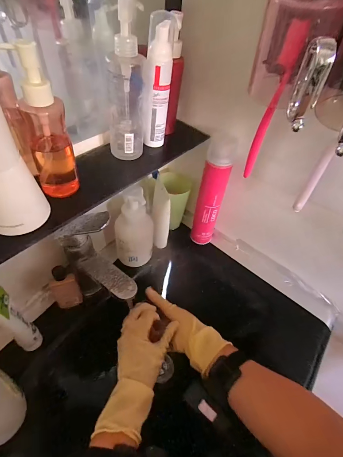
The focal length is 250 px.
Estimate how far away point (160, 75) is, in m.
0.356
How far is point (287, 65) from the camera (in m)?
0.314
